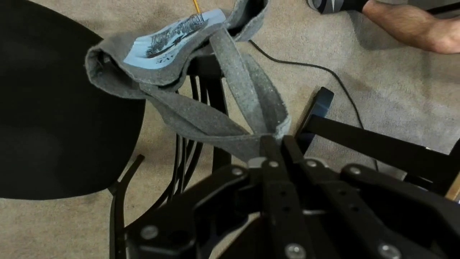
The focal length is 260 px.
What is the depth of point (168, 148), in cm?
119.1
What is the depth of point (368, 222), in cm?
8.0
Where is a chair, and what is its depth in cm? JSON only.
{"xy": [57, 107], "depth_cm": 60.8}
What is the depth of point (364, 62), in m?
1.338
